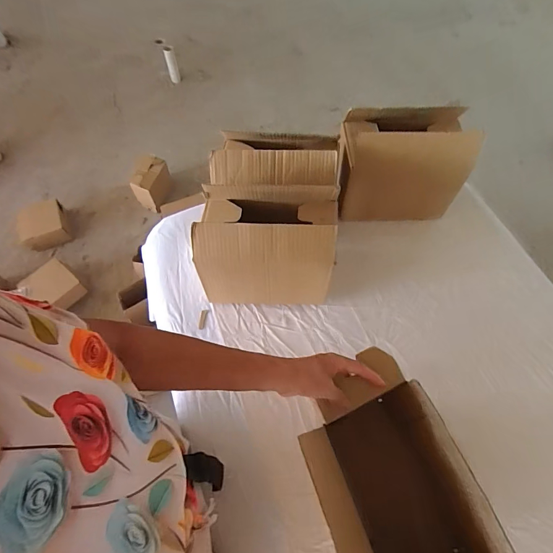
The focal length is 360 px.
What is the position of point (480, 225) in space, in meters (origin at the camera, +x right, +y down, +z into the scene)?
(0.437, -0.110, 0.771)

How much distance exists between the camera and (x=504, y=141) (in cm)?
181.4

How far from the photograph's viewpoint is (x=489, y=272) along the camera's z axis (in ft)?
2.428

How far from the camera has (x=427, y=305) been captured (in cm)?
71.1

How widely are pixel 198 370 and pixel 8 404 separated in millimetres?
212

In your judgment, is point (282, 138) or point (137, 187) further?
point (137, 187)

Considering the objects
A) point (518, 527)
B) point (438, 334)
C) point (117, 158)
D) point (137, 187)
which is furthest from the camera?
point (117, 158)

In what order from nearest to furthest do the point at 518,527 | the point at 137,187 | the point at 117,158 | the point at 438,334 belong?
the point at 518,527 < the point at 438,334 < the point at 137,187 < the point at 117,158

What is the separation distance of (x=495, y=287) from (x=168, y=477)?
697 millimetres

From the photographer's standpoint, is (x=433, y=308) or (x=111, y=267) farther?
(x=111, y=267)

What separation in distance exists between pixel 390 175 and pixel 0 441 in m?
0.693

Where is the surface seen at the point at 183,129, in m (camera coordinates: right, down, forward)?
(-0.511, -0.806, 1.963)

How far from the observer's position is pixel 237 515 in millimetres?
570

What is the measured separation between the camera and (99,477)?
0.748ft

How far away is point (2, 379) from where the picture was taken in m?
0.203

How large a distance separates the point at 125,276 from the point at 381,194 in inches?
47.00

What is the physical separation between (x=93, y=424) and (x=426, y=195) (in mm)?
697

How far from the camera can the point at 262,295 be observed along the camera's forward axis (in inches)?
27.18

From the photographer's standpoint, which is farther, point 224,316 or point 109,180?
point 109,180

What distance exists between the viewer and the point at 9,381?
0.206 metres

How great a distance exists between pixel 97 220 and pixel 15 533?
1613 mm

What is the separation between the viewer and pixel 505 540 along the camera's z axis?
1.208 feet

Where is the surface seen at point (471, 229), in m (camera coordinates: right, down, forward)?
(0.414, -0.100, 0.768)
